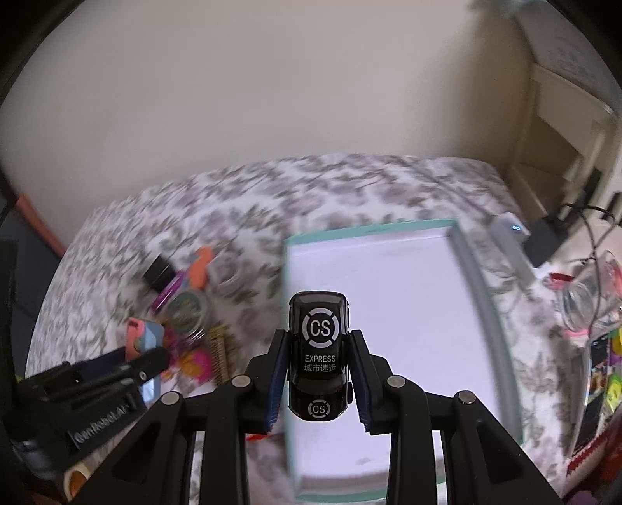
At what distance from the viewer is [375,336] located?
243 millimetres

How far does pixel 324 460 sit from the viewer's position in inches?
7.07

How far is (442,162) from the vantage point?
0.397m

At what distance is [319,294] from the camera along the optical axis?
117 millimetres

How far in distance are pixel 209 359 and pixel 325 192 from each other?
0.990 ft

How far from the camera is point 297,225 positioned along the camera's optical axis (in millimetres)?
346

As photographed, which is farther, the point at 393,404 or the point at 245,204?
the point at 245,204

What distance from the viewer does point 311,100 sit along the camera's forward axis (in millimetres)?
367

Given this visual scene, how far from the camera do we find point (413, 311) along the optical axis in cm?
25.0

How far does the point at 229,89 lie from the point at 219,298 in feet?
1.318

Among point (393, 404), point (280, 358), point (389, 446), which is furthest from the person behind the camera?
point (389, 446)

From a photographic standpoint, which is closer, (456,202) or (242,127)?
(456,202)

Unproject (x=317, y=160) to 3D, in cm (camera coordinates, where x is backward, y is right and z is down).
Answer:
(-43.8, 0.4, -22.5)

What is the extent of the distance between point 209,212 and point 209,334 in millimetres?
248

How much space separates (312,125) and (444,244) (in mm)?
332

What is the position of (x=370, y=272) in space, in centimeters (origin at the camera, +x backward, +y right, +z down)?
(-28.5, 6.7, -0.2)

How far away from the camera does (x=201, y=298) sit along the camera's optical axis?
26.7 centimetres
